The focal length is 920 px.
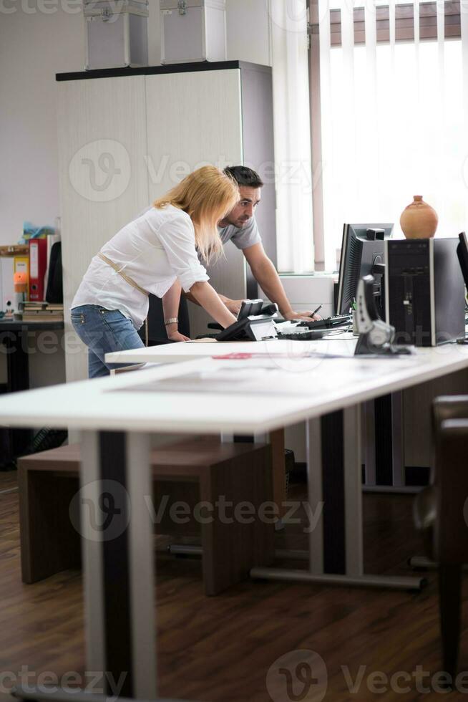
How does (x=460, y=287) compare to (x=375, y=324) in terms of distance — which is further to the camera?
(x=460, y=287)

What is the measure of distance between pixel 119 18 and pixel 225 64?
0.68m

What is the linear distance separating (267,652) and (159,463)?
0.75m

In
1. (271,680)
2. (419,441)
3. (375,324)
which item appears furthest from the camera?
(419,441)

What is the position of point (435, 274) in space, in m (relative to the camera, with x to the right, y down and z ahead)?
(0.69, -0.26, 3.14)

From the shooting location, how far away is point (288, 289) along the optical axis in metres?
4.90

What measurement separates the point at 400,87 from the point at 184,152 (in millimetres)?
1176

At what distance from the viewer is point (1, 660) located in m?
2.49

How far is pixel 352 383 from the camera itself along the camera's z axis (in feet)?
7.21

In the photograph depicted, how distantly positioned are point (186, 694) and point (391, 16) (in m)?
3.73

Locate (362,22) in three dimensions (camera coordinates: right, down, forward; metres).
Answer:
(0.69, -1.75, 4.89)

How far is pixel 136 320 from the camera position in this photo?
371 centimetres

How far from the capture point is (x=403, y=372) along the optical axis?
2.43 metres

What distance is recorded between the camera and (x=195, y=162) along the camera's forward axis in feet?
15.7

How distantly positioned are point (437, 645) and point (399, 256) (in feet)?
4.23

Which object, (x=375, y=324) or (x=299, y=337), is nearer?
(x=375, y=324)

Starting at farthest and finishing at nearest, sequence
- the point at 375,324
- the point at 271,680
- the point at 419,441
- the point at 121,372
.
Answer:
the point at 419,441 → the point at 121,372 → the point at 375,324 → the point at 271,680

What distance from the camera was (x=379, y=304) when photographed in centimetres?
384

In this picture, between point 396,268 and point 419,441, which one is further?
point 419,441

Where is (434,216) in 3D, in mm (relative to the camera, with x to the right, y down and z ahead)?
(826, -554, 3779)

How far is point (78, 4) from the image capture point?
218 inches

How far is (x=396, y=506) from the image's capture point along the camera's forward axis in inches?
161

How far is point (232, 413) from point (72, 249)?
346 cm
